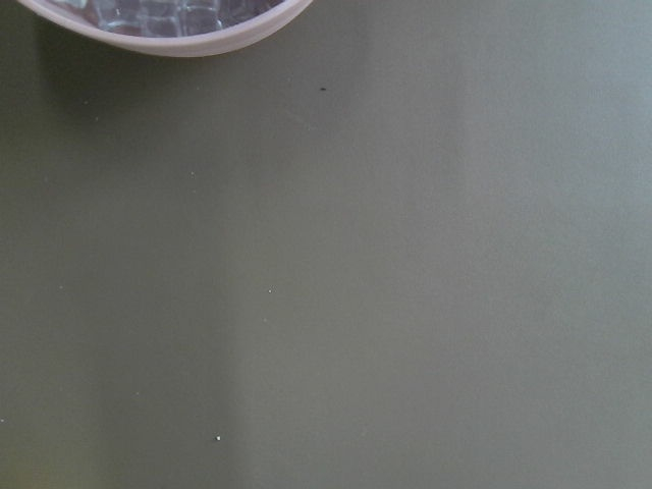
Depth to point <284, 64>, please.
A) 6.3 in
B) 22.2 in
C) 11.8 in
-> C) 11.8 in
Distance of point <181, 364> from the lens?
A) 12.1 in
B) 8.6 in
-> A) 12.1 in
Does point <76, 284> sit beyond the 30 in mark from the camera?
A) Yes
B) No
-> B) No
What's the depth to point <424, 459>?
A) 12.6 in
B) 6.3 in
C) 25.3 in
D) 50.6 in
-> A) 12.6 in
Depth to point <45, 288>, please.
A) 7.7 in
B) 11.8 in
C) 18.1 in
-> B) 11.8 in
